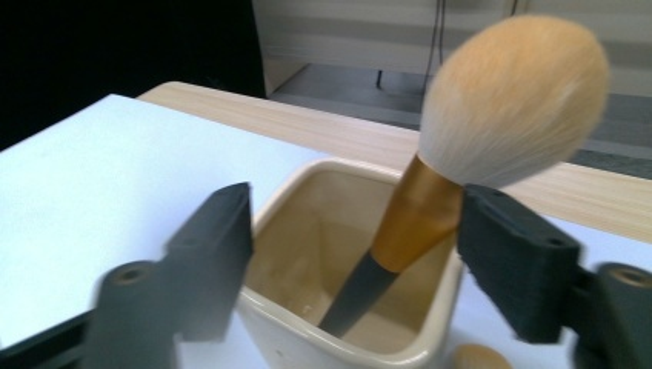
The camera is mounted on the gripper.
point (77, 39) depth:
102.0 centimetres
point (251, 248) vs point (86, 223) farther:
point (86, 223)
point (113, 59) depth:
113.1 centimetres
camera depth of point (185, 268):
6.4 centimetres
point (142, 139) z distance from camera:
41.1 centimetres
